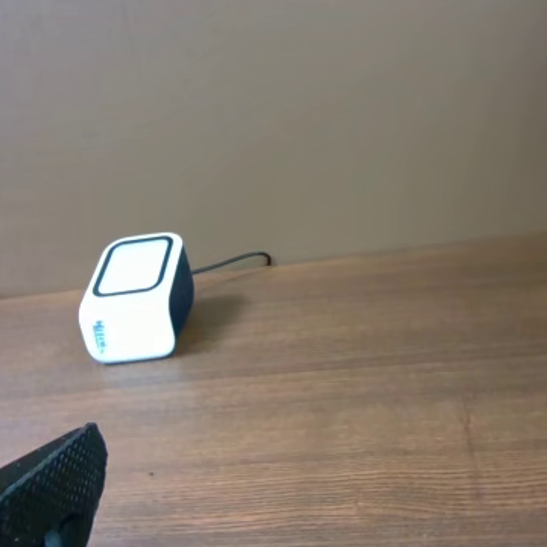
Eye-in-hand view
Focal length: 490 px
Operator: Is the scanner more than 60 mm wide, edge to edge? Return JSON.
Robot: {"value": true}
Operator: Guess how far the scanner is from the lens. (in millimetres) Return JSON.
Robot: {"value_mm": 464}
